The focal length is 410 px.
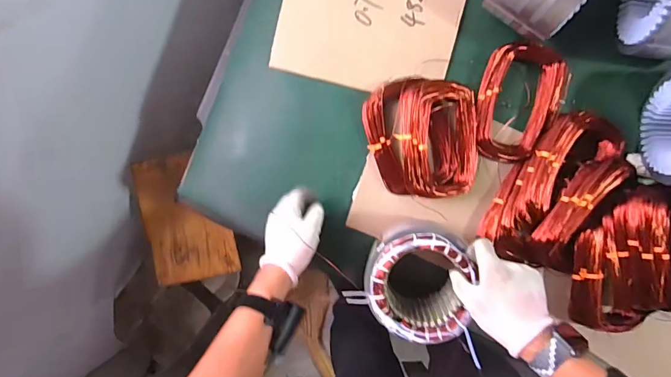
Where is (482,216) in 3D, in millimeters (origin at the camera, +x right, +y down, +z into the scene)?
(237, 46, 661)

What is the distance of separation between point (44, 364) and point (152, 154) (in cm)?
62.6

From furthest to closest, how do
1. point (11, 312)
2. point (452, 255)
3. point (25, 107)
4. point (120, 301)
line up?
point (120, 301), point (11, 312), point (25, 107), point (452, 255)

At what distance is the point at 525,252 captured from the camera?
2.095 feet

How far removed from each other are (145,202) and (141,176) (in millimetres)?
71

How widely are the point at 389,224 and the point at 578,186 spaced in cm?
27.9

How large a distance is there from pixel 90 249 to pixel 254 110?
713 millimetres

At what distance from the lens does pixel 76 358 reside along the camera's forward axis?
115.2 centimetres

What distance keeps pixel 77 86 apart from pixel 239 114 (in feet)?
1.440

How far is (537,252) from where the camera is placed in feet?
2.008

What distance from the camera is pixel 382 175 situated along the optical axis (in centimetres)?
67.2

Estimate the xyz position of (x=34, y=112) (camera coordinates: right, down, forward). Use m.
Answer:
(-0.600, -0.150, 0.812)

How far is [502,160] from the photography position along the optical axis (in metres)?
0.652

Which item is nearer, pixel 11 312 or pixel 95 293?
pixel 11 312

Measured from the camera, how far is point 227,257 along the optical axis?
1.039 m

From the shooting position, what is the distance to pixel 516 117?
2.186 ft

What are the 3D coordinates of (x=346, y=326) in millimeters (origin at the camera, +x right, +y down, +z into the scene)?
(25, 302, 888)

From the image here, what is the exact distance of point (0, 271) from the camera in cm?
87.7

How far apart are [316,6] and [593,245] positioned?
1.866 ft

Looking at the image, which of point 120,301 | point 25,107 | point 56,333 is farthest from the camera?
point 120,301

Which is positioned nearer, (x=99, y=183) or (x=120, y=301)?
(x=99, y=183)

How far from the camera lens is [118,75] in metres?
0.959

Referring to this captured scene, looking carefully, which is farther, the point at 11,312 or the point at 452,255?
the point at 11,312
